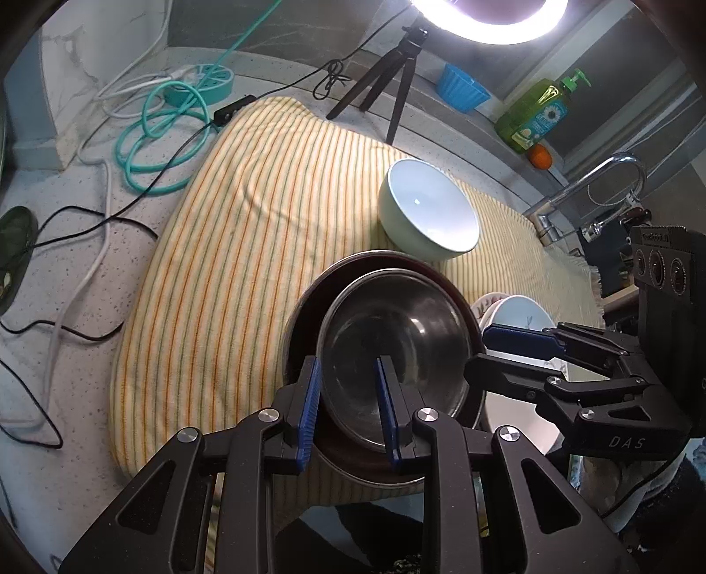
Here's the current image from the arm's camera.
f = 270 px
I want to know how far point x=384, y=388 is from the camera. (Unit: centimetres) Depth: 9.6 centimetres.
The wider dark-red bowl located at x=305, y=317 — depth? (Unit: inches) Close to 5.3 inches.
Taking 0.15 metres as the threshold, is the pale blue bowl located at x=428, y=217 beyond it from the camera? yep
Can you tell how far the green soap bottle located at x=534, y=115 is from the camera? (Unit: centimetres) 37.4 centimetres or so.
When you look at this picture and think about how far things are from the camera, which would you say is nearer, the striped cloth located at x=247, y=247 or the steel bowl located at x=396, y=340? The steel bowl sits closer.
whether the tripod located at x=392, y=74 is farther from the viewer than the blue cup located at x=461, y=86 nope
